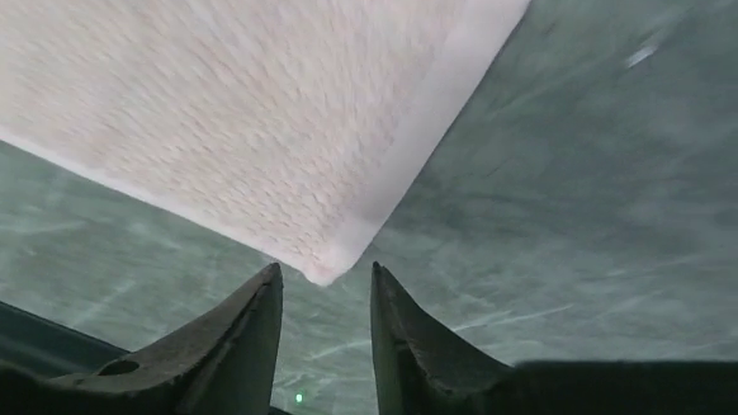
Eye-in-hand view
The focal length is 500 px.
What is the current distance between the fingertips and the towel at x=254, y=71? Answer in a sentence.
From the fingertips, the distance to the towel at x=254, y=71 comes to 2.4 inches.
